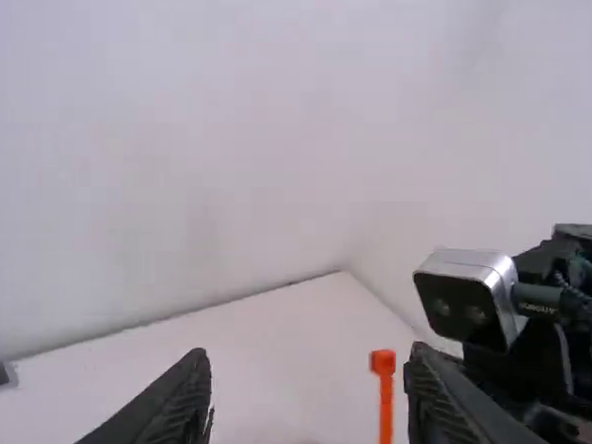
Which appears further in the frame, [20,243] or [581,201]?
[581,201]

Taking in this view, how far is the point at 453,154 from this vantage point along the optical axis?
88.2cm

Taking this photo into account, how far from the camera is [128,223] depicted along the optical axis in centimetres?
46.5

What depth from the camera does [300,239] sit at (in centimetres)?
77.8

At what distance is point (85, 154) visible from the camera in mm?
380

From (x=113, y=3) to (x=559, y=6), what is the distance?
0.831 m

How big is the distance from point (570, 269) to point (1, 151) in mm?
409

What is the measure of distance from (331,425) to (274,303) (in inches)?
10.24

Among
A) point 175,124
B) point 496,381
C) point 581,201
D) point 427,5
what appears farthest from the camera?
point 581,201

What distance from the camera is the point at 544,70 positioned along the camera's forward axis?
0.771 metres

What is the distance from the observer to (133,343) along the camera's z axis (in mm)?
531

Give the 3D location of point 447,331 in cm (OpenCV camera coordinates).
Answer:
(7.6, 5.5, 19.3)

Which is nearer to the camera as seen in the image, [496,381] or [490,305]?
[490,305]

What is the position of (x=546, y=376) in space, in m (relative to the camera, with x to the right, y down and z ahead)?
(0.112, 0.069, 0.170)

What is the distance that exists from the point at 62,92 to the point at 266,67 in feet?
0.763

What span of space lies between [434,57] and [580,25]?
0.938 feet

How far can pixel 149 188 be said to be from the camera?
0.458m

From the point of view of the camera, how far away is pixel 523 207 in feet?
2.638

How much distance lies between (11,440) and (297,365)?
388mm

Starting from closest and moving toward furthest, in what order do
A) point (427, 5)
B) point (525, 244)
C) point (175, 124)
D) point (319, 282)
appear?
point (175, 124), point (427, 5), point (525, 244), point (319, 282)

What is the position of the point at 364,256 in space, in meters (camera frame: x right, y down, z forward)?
(0.180, 0.091, 1.026)

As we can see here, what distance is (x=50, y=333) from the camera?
1.550ft

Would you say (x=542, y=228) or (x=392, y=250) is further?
(x=392, y=250)
